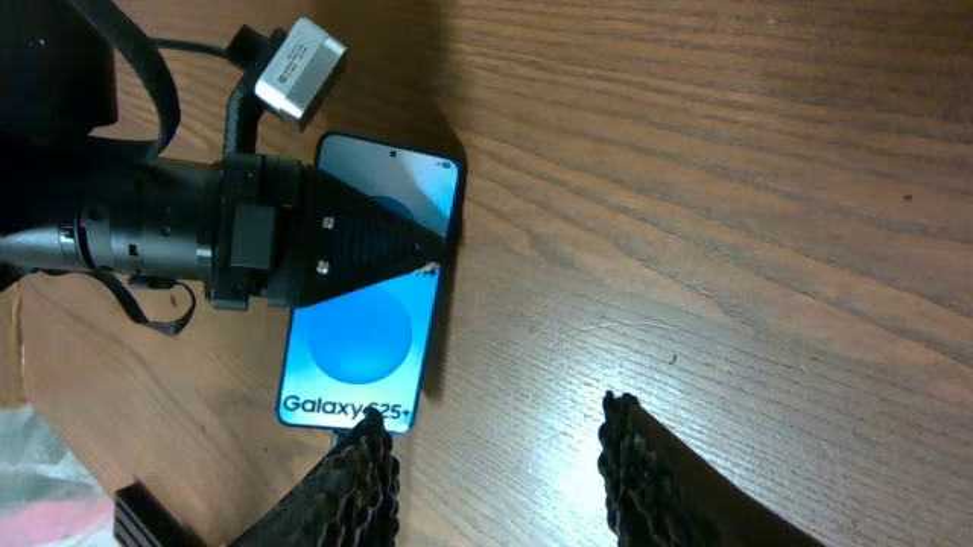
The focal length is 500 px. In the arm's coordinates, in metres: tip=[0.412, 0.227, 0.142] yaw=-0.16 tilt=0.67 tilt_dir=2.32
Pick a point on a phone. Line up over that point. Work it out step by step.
Phone: at (359, 336)
Spot straight below the gripper: (659, 339)
Offset right in the picture ≈ -0.147 m
Offset up in the picture ≈ -0.007 m
Picture right, in the arm's axes = (cos(yaw), sin(yaw)) = (cos(-0.16), sin(-0.16)) = (0.987, -0.159)
Picture up, in the arm's axes = (-sin(yaw), cos(yaw)) = (0.159, 0.987)
Move = offset right * picture right + offset up * picture up = -0.147 * (0.987, -0.159) + (-0.007) * (0.159, 0.987) = (-0.146, 0.016) m
Goal = tip + move = (0.412, 0.227) + (-0.146, 0.016) = (0.266, 0.243) m
Length of the move = sqrt((-0.146)^2 + 0.016^2) = 0.147 m
Lined up before the move (within 0.02 m)? 0.147 >= 0.02, so no
